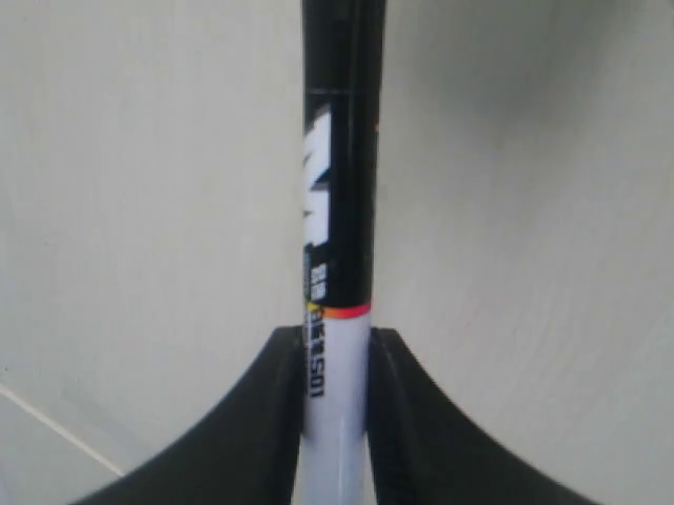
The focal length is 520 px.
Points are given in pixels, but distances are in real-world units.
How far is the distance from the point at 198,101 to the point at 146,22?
32 mm

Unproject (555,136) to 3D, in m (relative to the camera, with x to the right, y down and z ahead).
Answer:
(0.057, -0.024, 0.136)

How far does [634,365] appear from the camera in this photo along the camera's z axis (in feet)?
0.503

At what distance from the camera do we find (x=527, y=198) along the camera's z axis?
147 millimetres

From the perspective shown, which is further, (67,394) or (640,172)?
(67,394)

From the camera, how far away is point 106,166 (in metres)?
0.229

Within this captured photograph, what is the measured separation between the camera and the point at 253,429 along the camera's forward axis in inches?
2.98

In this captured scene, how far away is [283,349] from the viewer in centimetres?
10.2

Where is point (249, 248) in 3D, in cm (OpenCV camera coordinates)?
(-3.5, 0.8, 20.9)

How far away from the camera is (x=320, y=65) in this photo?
85 millimetres

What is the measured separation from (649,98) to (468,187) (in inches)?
1.95

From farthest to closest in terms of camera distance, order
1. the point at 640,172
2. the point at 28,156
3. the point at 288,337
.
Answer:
the point at 28,156 → the point at 640,172 → the point at 288,337

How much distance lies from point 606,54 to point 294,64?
0.286ft

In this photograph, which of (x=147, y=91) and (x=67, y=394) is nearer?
(x=147, y=91)

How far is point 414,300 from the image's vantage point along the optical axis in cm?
18.1

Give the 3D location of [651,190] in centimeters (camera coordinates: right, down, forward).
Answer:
(7.9, -1.0, 13.1)

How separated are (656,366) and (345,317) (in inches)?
4.24

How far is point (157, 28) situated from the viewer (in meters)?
0.183

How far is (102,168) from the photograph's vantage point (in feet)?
0.757

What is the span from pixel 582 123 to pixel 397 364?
0.080 metres

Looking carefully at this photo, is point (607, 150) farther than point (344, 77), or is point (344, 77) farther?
point (607, 150)

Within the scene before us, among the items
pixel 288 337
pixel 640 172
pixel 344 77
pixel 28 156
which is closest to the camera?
pixel 344 77

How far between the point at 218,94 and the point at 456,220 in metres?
0.093
